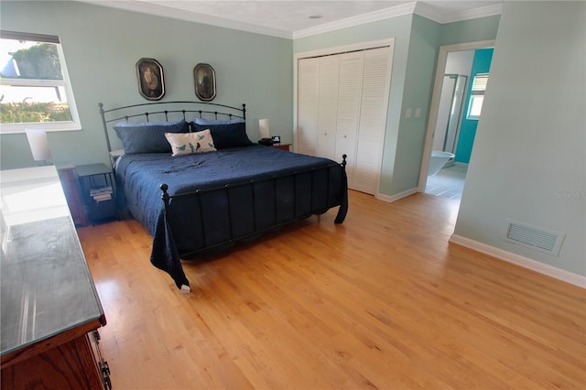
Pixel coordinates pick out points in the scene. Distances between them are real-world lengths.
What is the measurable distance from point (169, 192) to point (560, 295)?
297 centimetres

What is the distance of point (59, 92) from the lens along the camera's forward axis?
314cm

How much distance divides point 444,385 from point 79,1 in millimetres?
4469

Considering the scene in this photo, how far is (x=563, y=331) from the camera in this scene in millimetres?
1763

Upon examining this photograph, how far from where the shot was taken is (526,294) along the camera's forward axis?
2.10 m

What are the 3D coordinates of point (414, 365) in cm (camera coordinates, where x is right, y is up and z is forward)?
(65, -92, 153)

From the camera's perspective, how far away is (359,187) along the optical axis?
4355mm

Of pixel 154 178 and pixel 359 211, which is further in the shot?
pixel 359 211

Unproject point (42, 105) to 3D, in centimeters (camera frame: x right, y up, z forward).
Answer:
(-271, 97, 308)

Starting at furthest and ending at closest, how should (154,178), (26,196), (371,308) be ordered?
(154,178) > (371,308) > (26,196)

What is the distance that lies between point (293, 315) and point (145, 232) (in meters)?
1.95

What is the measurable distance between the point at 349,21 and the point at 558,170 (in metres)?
2.96

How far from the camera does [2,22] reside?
2.66 meters

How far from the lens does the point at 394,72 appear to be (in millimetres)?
3535

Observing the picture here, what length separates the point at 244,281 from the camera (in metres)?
2.21

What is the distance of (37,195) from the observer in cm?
157

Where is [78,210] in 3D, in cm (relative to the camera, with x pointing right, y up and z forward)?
(-224, -16, 297)

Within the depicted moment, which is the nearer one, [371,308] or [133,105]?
[371,308]

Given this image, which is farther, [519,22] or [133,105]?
[133,105]

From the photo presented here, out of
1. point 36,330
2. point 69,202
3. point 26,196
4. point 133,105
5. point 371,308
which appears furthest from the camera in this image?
point 133,105

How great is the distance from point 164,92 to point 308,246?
8.96ft

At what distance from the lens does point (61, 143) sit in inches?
124

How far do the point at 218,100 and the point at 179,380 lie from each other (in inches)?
143
